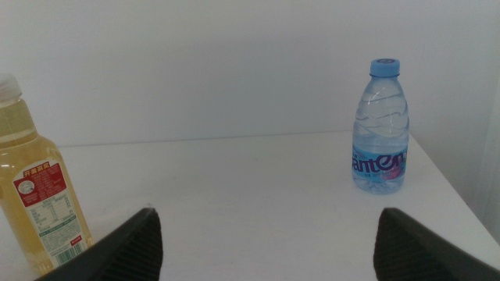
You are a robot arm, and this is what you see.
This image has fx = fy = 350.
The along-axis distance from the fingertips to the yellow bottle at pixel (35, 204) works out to 17.0 centimeters.
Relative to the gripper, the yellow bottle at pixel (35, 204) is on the left.
